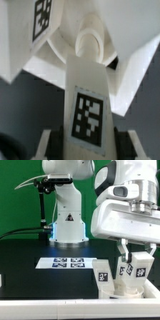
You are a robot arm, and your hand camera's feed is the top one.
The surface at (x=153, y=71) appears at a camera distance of 0.158 m.
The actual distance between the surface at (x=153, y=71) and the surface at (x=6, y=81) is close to 0.260 m.
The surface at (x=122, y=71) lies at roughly 0.134 m from the camera.
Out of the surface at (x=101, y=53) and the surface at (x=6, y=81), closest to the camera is the surface at (x=101, y=53).
